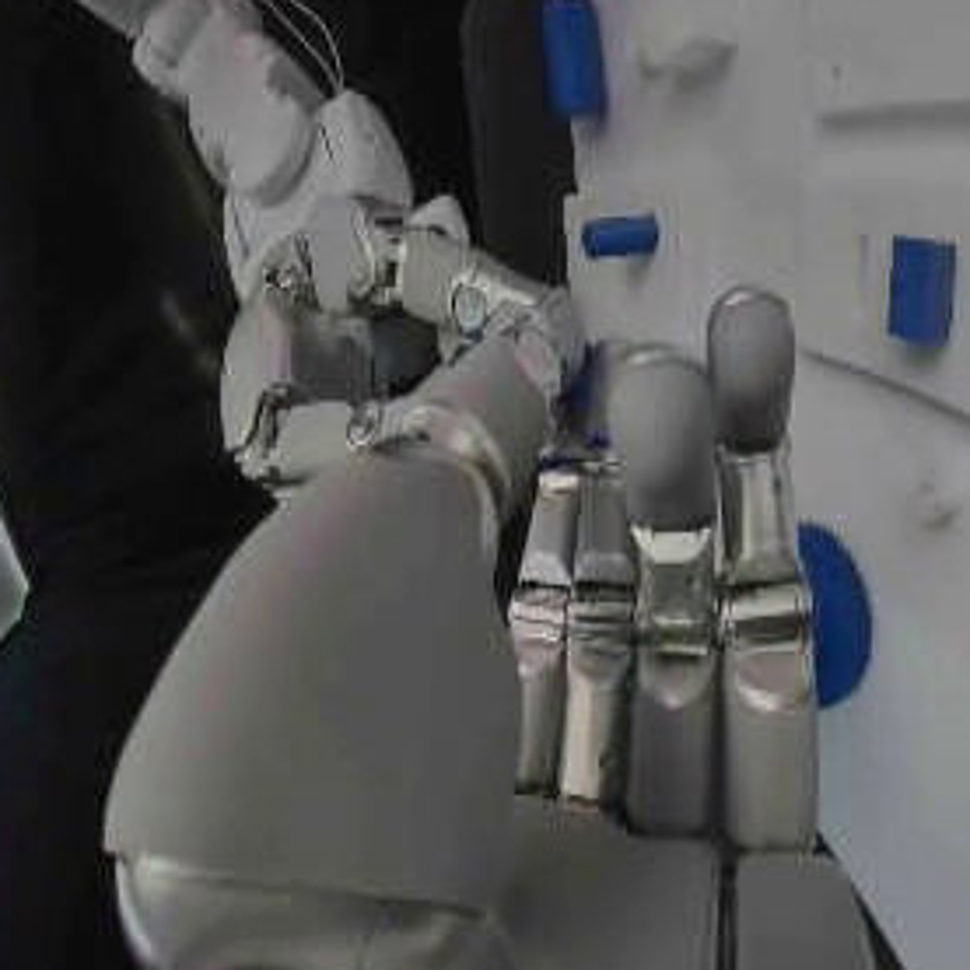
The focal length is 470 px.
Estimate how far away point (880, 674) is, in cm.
12.8
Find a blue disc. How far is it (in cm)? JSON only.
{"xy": [831, 614], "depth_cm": 13.7}
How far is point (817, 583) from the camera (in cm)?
14.3
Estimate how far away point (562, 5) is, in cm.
21.7
